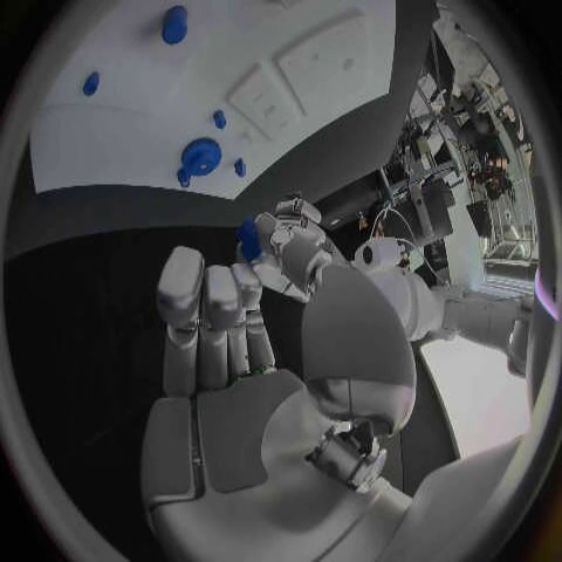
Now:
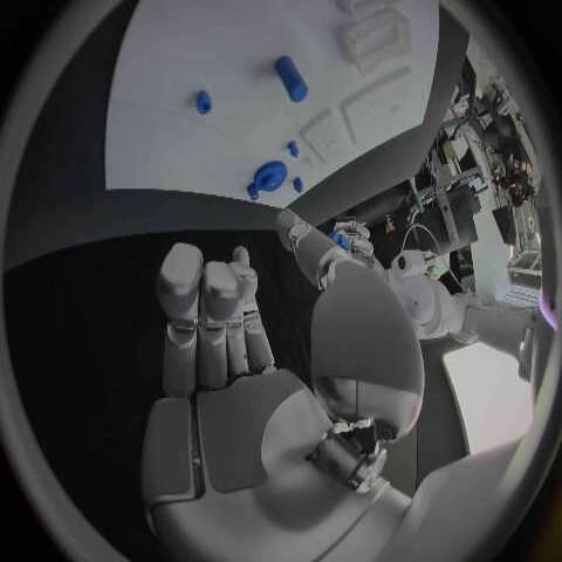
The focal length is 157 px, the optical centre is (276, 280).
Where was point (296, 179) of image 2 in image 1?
[238, 162]
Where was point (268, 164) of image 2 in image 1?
[194, 142]
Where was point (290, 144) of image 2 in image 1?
[217, 114]
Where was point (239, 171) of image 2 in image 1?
[163, 154]
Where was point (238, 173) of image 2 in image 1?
[162, 158]
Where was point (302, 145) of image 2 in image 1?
[233, 115]
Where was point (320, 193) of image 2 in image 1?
[274, 181]
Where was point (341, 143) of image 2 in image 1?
[285, 113]
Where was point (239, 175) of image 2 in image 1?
[164, 159]
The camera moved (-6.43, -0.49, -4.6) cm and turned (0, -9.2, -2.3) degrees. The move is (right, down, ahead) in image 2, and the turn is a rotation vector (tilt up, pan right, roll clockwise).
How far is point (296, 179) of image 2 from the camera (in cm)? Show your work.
Same point in image 1: (238, 162)
Lens distortion: too large to triangulate
Depth ≈ 29.9 cm
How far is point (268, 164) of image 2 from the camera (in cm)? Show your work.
Same point in image 1: (194, 142)
Lens distortion: too large to triangulate
Depth ≈ 22.8 cm
